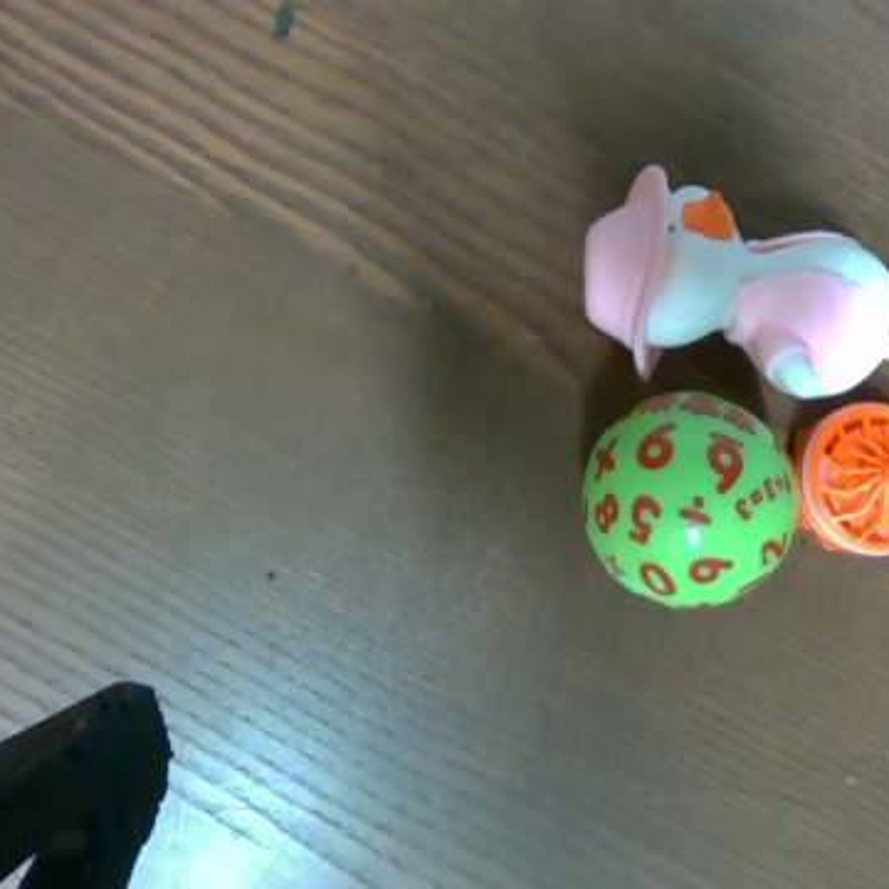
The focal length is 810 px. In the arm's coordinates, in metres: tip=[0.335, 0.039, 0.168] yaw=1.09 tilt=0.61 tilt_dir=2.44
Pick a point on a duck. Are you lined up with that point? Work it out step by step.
Duck: at (798, 295)
Spot straight below the gripper: (446, 615)
Error right in the picture ≈ 0.104 m
Error up in the picture ≈ 0.101 m
Picture right, in the arm's axes = (cos(yaw), sin(yaw)) = (cos(1.09), sin(1.09)) = (0.462, 0.887)
Picture up, in the arm's axes = (-sin(yaw), cos(yaw)) = (-0.887, 0.462)
Move = error right × picture right + error up × picture up = 0.104 × (0.462, 0.887) + 0.101 × (-0.887, 0.462) = (-0.042, 0.139) m
New position = tip + move = (0.335, 0.039) + (-0.042, 0.139) = (0.293, 0.178) m
Length of the move = √((-0.042)² + 0.139²) = 0.145 m
Lined up (within 0.02 m)? 0.145 ≥ 0.02, so no
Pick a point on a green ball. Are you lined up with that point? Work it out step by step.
Green ball: at (687, 490)
Spot straight below the gripper: (446, 615)
Error right in the picture ≈ 0.062 m
Error up in the picture ≈ 0.038 m
Picture right, in the arm's axes = (cos(yaw), sin(yaw)) = (cos(1.09), sin(1.09)) = (0.462, 0.887)
Picture up, in the arm's axes = (-sin(yaw), cos(yaw)) = (-0.887, 0.462)
Move = error right × picture right + error up × picture up = 0.062 × (0.462, 0.887) + 0.038 × (-0.887, 0.462) = (-0.005, 0.073) m
New position = tip + move = (0.335, 0.039) + (-0.005, 0.073) = (0.330, 0.112) m
Length of the move = √((-0.005)² + 0.073²) = 0.073 m
Lined up (within 0.02 m)? 0.073 ≥ 0.02, so no
